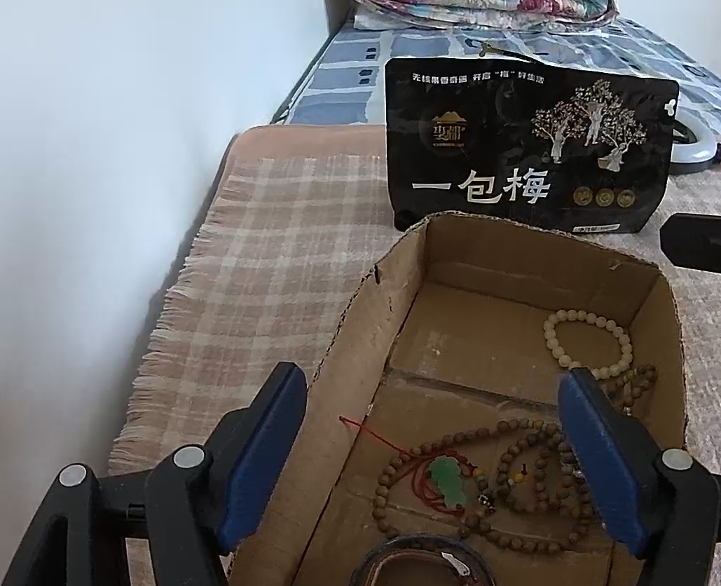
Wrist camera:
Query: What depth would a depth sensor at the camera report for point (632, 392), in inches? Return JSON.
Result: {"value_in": 8.5}
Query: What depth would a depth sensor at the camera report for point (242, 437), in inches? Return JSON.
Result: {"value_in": 3.5}
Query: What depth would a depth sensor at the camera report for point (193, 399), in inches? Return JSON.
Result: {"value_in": 10.5}
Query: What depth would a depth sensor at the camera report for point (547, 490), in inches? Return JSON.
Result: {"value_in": 7.8}
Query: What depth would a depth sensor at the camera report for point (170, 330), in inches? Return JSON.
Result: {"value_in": 12.0}
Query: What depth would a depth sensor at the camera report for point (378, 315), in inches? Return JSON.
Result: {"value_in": 9.9}
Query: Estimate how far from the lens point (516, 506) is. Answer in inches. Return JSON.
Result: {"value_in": 7.7}
